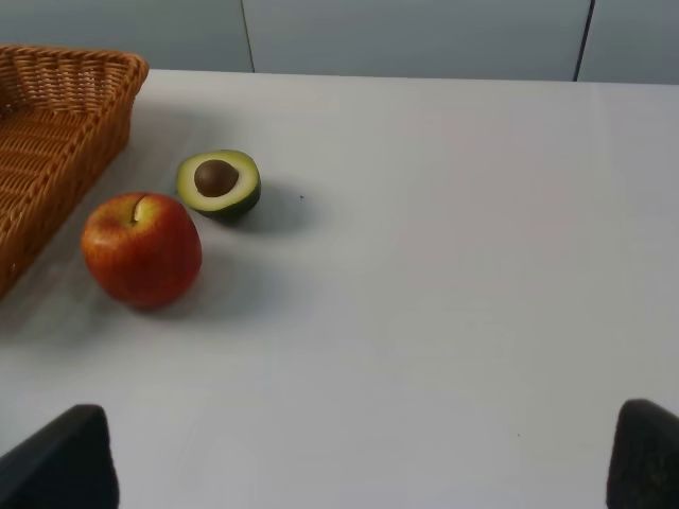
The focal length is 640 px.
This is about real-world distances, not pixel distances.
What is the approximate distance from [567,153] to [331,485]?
0.351 meters

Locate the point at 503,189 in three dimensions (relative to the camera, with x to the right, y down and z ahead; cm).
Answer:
(13.8, -5.8, 53.4)

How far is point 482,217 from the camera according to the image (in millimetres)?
514

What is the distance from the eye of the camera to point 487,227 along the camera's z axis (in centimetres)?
50.7

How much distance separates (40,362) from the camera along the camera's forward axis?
0.452 m

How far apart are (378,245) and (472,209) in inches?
3.37

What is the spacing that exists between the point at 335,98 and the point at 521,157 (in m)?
0.193

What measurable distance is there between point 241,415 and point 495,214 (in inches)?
10.02

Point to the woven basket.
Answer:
[54,148]

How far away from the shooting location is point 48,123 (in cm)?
62.3

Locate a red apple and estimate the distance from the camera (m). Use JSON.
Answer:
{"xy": [142, 248], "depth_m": 0.427}

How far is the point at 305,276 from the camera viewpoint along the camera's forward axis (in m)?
0.487

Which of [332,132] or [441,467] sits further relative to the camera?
[332,132]

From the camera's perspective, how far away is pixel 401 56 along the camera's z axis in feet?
2.373

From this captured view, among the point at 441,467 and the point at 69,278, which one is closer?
the point at 441,467

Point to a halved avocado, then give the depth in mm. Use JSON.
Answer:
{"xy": [219, 182], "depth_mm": 498}

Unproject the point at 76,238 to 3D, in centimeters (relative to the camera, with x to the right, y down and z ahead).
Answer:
(-21.4, -1.7, 53.0)

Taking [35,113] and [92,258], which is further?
[35,113]

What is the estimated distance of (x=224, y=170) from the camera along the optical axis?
1.646 feet

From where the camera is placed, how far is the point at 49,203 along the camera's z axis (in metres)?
0.500
